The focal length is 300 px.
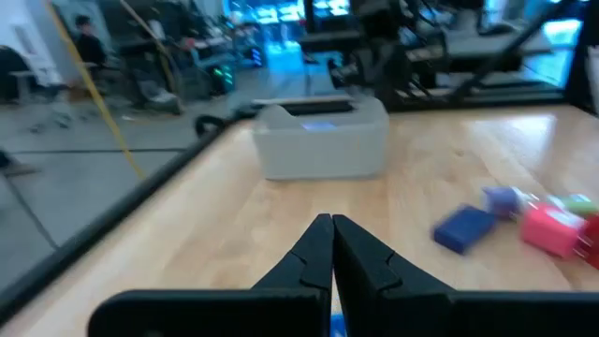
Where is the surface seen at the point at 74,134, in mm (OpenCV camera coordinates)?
(-2894, -466, 3808)

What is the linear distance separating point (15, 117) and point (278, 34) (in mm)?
4127

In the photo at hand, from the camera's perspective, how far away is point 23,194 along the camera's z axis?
246.8 cm

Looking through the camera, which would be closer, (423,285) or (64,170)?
(423,285)

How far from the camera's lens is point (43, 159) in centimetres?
313.0

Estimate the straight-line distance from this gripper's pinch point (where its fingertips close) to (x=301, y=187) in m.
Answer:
0.332

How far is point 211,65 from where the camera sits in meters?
4.265

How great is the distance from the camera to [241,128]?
27.74 inches

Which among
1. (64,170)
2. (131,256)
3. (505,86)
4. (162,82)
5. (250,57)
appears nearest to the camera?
(131,256)

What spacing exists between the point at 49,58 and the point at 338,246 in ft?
19.402

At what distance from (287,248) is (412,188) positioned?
190 millimetres

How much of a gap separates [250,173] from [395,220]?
9.76 inches

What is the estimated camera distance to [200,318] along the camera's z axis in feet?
0.118

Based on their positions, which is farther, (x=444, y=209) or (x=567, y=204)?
(x=444, y=209)

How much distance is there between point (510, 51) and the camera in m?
0.609

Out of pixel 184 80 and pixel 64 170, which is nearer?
pixel 64 170

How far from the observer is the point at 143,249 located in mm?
357

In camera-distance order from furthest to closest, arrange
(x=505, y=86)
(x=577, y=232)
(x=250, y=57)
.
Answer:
(x=250, y=57) > (x=505, y=86) > (x=577, y=232)

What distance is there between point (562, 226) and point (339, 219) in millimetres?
279

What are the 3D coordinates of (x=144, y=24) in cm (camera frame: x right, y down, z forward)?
(-193.6, -179.7, 368.6)

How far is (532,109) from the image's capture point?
608 mm

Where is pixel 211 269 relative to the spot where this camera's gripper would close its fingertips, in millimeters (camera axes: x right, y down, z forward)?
(-105, 84, 208)

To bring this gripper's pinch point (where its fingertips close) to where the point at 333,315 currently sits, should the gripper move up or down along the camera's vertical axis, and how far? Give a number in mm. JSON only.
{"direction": "down", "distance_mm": 101}

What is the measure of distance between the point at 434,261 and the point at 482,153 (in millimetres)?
260

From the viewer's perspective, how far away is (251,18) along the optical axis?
4219mm

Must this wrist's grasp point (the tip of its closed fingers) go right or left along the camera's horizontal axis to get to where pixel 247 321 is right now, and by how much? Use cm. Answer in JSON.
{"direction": "left", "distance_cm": 1.7}

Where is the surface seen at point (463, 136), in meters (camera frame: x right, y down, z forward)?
(0.287, -0.062, 0.534)
